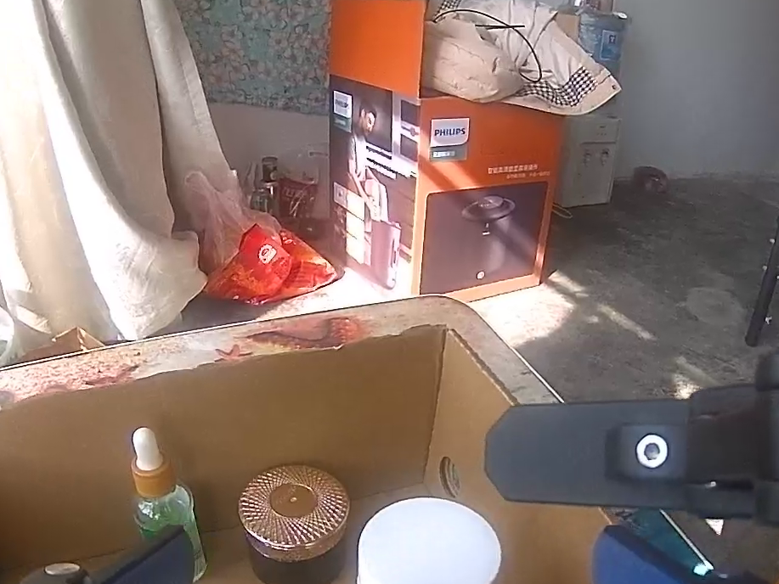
Where the cardboard box at (441, 187) currently is, that's where the rose-gold lid at (295, 508) should go; what's the move in the camera's left/right, up/down and forward/back directions? Give it in mm.
right 162 millimetres, then up 504 millimetres, then forward 1041 millimetres
Is the rose-gold lid narrow enough to go between the gripper's fingers at their full opening of 20 millimetres? (yes/no)
no
